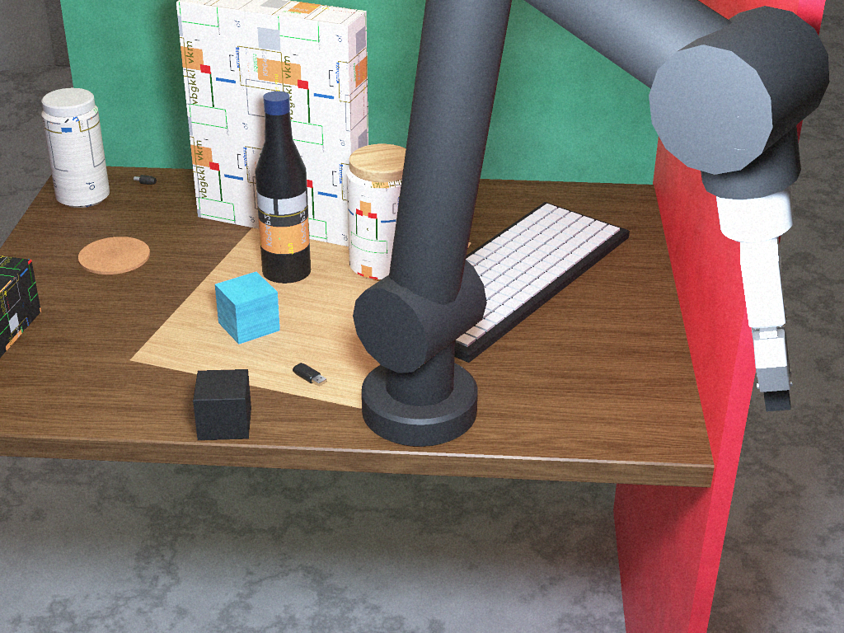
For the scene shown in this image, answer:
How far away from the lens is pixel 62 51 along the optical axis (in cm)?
371.1

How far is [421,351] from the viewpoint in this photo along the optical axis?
3.882 ft

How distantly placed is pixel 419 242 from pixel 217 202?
56.2cm

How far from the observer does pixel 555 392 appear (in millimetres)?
1334

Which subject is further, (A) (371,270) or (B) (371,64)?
(B) (371,64)

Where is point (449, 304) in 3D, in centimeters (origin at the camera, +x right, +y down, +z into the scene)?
(2.7, -1.1, 119.6)

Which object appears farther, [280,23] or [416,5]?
[416,5]

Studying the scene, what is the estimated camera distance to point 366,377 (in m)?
1.30

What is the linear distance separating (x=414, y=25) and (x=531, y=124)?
0.755 feet

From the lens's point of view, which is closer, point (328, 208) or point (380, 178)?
point (380, 178)

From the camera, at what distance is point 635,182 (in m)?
1.91

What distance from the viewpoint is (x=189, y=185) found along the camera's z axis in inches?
68.40

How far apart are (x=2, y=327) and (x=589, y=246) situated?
27.86 inches

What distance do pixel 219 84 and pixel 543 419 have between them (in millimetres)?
595

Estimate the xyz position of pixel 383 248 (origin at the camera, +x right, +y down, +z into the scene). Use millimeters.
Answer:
(-46, -81, 1492)

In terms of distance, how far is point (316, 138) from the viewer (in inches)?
60.12

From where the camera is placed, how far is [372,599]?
1918mm
